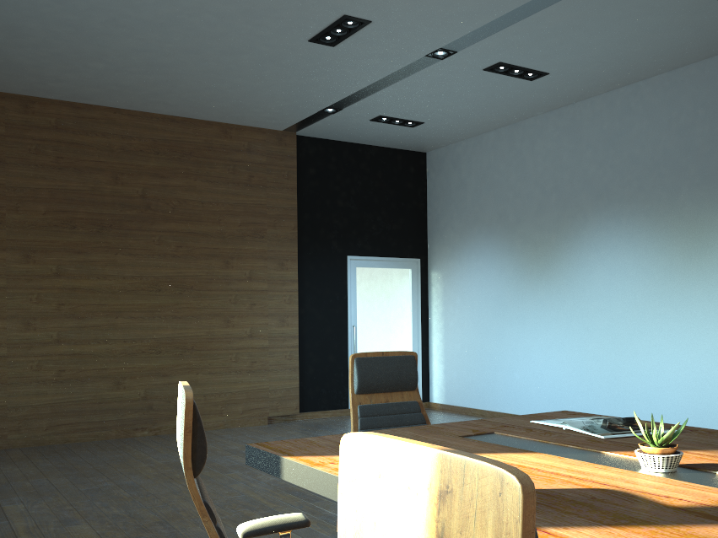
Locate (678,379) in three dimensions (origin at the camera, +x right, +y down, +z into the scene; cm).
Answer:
(313, 108, 716)

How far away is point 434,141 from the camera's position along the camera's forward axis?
33.6 feet

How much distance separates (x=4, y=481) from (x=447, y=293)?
240 inches

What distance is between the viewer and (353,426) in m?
3.63

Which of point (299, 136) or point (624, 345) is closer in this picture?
point (624, 345)

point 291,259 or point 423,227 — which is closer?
point 291,259

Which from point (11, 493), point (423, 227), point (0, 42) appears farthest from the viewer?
point (423, 227)

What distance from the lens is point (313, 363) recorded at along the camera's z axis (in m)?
9.77

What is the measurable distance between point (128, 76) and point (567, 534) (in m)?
6.97

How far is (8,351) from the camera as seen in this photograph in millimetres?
7875

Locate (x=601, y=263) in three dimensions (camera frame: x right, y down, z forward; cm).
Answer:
(263, -6, 806)

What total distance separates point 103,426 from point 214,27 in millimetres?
4526

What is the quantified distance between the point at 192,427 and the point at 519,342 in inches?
305

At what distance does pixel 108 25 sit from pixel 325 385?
5.24m

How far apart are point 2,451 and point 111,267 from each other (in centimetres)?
222

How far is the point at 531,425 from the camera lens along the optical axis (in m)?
3.33

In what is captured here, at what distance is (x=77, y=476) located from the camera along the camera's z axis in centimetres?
627

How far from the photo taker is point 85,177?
330 inches

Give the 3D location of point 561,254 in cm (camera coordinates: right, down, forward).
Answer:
(233, -17, 856)

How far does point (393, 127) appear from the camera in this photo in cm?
953

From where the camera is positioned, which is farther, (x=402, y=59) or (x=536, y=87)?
(x=536, y=87)

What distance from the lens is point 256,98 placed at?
8271mm

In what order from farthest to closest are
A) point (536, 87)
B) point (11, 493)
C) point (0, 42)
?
point (536, 87), point (0, 42), point (11, 493)
